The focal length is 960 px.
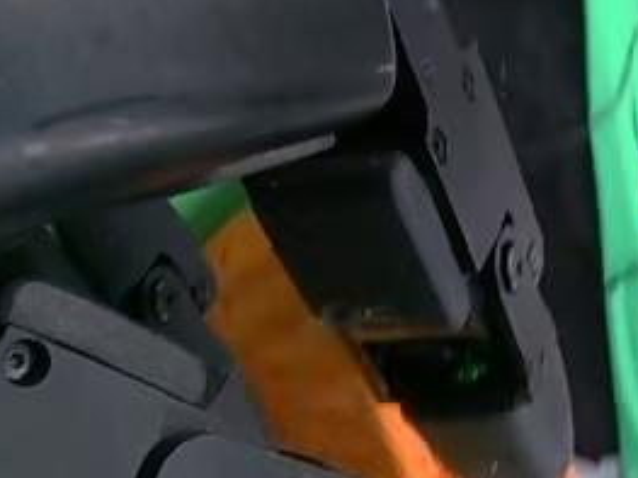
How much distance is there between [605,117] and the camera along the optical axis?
35.53 inches

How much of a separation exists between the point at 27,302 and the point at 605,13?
887 millimetres

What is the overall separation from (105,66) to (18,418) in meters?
0.034

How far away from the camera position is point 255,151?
0.086 m

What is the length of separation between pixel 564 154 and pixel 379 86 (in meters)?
0.850

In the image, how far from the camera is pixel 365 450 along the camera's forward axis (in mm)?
347

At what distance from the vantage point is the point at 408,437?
0.336 metres

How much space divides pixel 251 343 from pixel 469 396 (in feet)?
0.712

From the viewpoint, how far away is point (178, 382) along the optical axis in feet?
0.340

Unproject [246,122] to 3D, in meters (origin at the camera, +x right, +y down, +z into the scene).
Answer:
(-0.006, -0.010, 0.083)

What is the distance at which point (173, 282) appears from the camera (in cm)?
13.4

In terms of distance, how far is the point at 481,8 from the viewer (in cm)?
89.5

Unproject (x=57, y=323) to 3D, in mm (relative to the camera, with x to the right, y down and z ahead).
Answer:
(-25, 8, 93)

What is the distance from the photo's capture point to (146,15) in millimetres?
75

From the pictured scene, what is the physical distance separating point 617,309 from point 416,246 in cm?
88.1

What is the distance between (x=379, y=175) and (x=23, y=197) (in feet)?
0.181

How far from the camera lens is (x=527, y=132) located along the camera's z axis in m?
0.914

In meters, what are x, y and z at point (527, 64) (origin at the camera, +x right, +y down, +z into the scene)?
(0.196, -0.162, 0.896)
